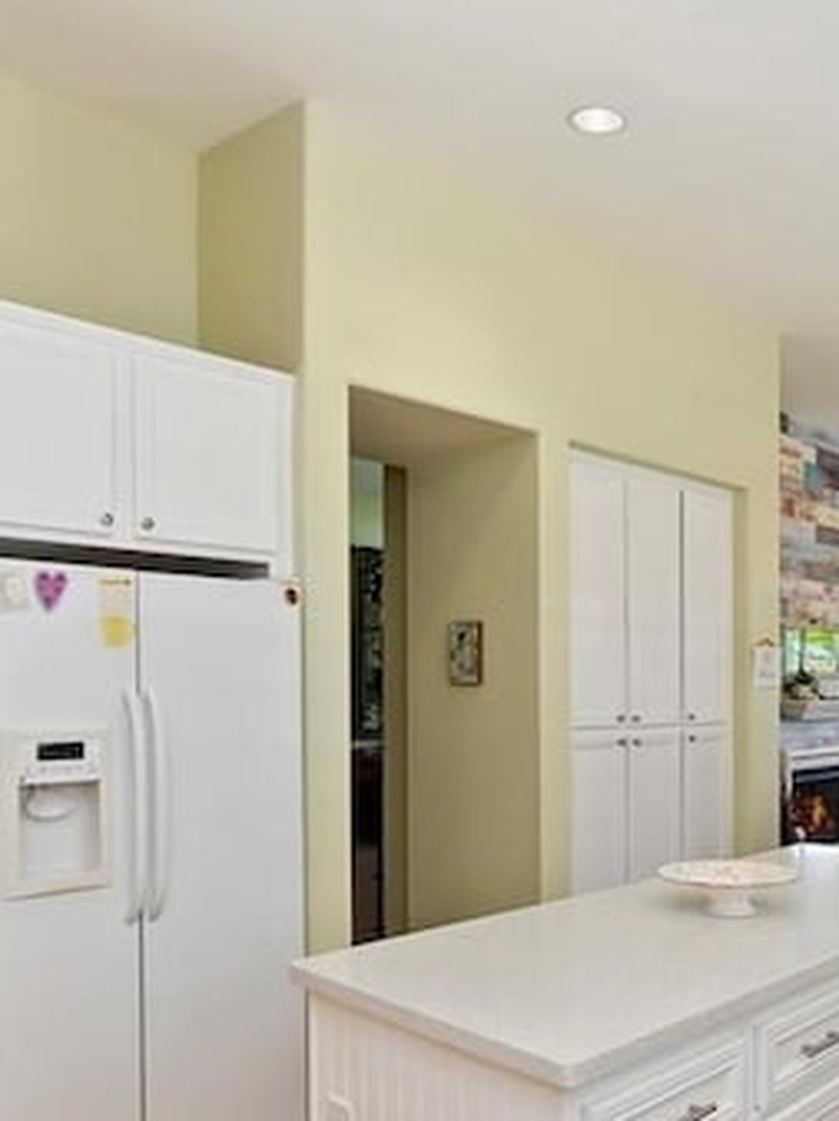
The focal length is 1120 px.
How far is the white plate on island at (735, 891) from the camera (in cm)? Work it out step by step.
Edges: (657, 875), (795, 872)
Real span ~ 30.0 cm
Span in pixels = sqrt((795 - 657)**2 + (875 - 872)**2) = 138 px
Depth = focal length * real span / span in pixels = 1120 * 30.0 / 138 = 243.5 cm
